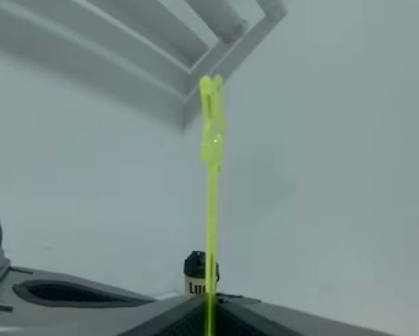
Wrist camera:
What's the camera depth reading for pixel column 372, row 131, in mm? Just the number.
464
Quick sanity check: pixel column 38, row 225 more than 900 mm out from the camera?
nope
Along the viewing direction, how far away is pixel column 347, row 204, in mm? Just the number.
465
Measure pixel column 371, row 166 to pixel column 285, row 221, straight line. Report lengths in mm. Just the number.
274
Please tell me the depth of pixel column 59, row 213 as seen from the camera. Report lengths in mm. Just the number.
496
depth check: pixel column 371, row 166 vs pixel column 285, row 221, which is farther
pixel column 285, row 221
